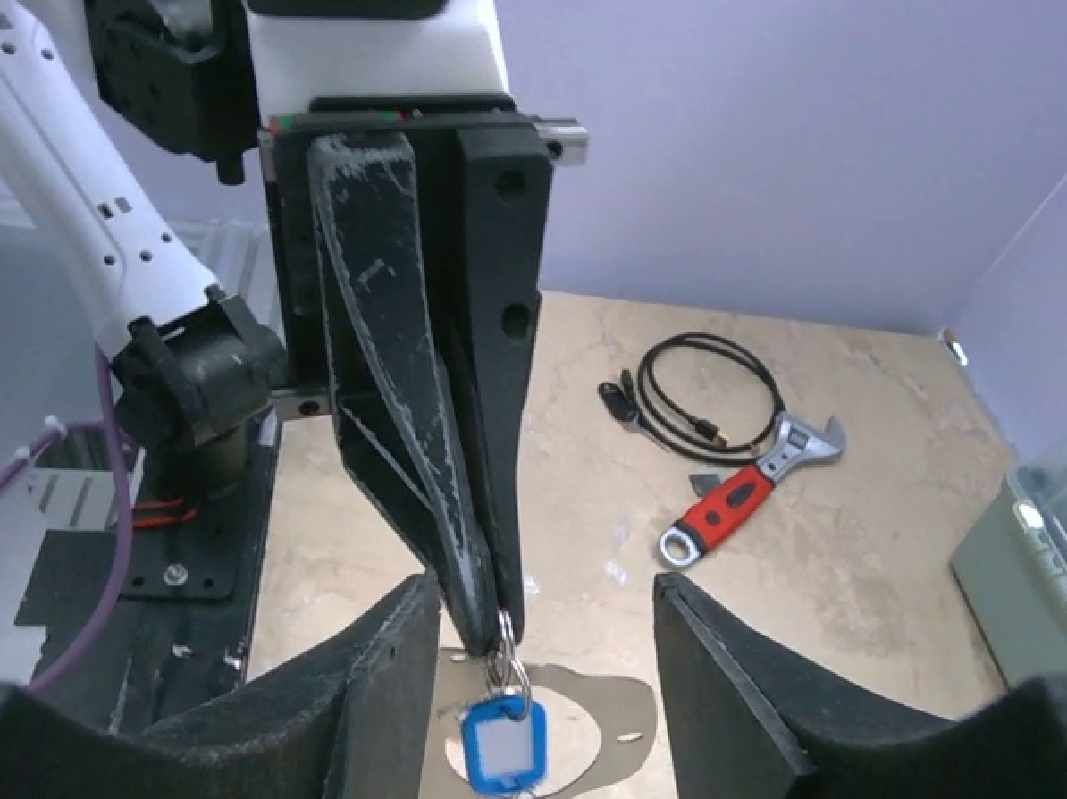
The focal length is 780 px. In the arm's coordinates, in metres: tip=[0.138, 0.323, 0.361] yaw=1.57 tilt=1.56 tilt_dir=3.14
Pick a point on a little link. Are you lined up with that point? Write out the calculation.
Little link: pixel (499, 669)
Going straight down, the gripper lands at: (486, 703)
Offset right in the picture ≈ 0.002 m
Offset up in the picture ≈ 0.007 m
Picture right, in the arm's axes = (cos(yaw), sin(yaw)) = (cos(1.57), sin(1.57)) = (0.001, 1.000)
Picture up, in the arm's axes = (-sin(yaw), cos(yaw)) = (-1.000, 0.001)
Move = offset right × picture right + offset up × picture up = 0.002 × (0.001, 1.000) + 0.007 × (-1.000, 0.001) = (-0.007, 0.002) m
New position = tip + move = (0.138, 0.323) + (-0.007, 0.002) = (0.131, 0.325) m
Length of the move = √((-0.007)² + 0.002²) = 0.007 m
Lined up (within 0.02 m)? 0.007 < 0.02, so yes
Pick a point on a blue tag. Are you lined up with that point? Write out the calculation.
Blue tag: pixel (504, 744)
Going straight down, the gripper lands at: (486, 703)
Offset right in the picture ≈ 0.006 m
Offset up in the picture ≈ -0.008 m
Picture right, in the arm's axes = (cos(yaw), sin(yaw)) = (cos(1.57), sin(1.57)) = (0.001, 1.000)
Picture up, in the arm's axes = (-sin(yaw), cos(yaw)) = (-1.000, 0.001)
Move = offset right × picture right + offset up × picture up = 0.006 × (0.001, 1.000) + (-0.008) × (-1.000, 0.001) = (0.008, 0.006) m
New position = tip + move = (0.138, 0.323) + (0.008, 0.006) = (0.146, 0.329) m
Length of the move = √(0.008² + 0.006²) = 0.010 m
Lined up (within 0.02 m)? 0.010 < 0.02, so yes
